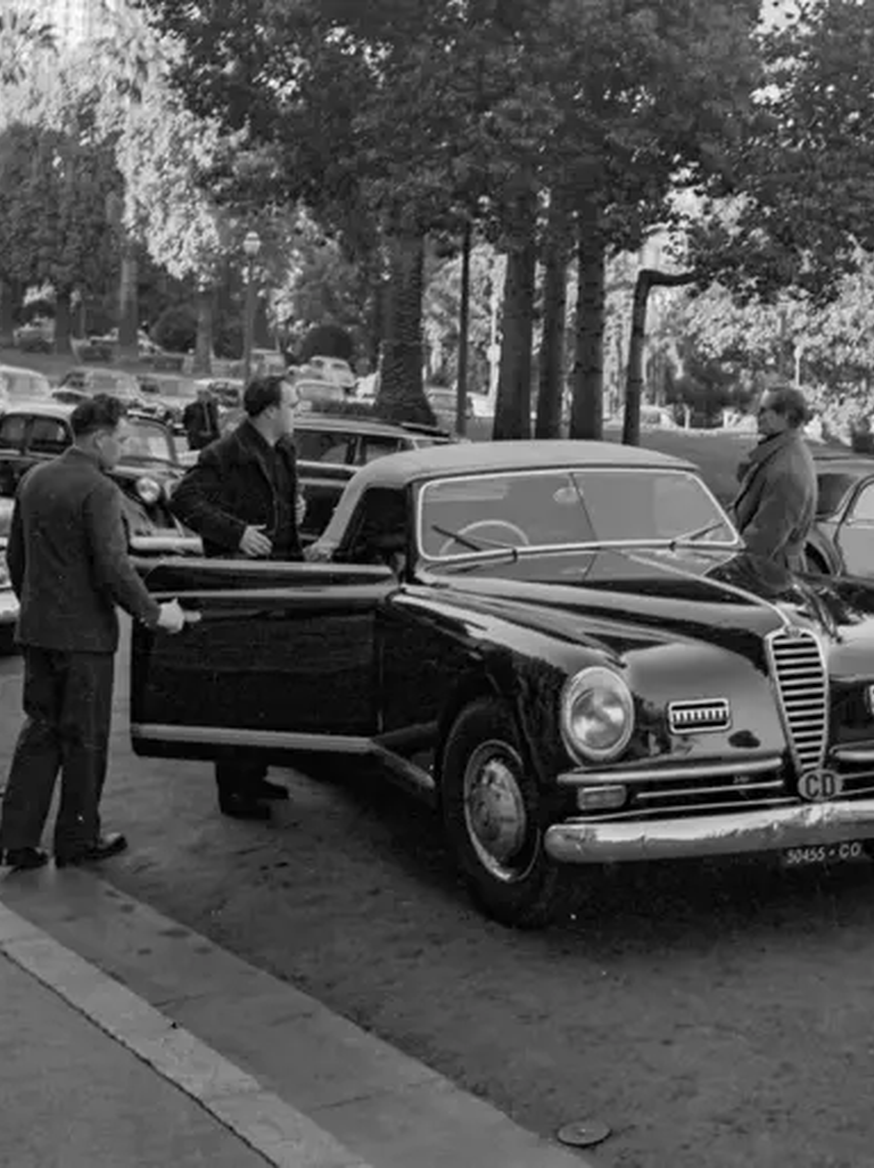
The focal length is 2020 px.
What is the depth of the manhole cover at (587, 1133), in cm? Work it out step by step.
Opposite edges: (556, 1133), (612, 1133)
True span ≈ 13.9 cm
Apparent span = 612 - 556 = 56 px
Depth = focal length × true span / apparent span = 2020 × 13.9 / 56 = 501.4 cm
